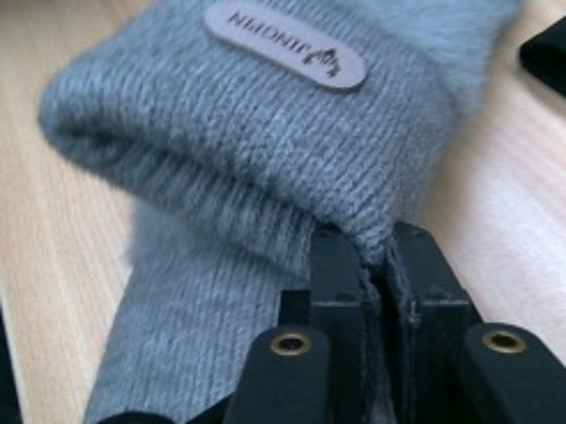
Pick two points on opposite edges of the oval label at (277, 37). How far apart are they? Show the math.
Real span: about 4.0 cm
Edge pixels: (210, 6), (364, 78)
Span in the image = sqrt((364 - 210)^2 + (78 - 6)^2) = 170 px
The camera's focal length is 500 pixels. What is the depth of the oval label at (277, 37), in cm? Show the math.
Distance = focal length * real span / span in the image = 500 * 4.0 / 170 = 11.8 cm
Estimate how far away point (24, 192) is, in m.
0.20
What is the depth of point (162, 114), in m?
0.10
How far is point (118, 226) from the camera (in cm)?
18.4
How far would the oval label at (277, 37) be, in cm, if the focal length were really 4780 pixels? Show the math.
Distance = focal length * real span / span in the image = 4780 * 4.0 / 170 = 112.5 cm
